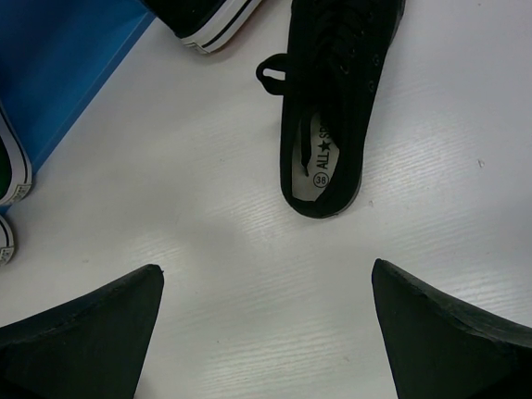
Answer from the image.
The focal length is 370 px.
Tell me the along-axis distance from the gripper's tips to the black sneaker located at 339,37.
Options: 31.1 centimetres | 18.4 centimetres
18.4 centimetres
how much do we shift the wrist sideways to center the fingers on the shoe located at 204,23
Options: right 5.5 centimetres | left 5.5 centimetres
left 5.5 centimetres
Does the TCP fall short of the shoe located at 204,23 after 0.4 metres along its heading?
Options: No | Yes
No
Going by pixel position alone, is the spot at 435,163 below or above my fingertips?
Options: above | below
above
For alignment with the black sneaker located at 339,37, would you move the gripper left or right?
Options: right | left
right
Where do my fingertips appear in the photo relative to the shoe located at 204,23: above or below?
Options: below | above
below
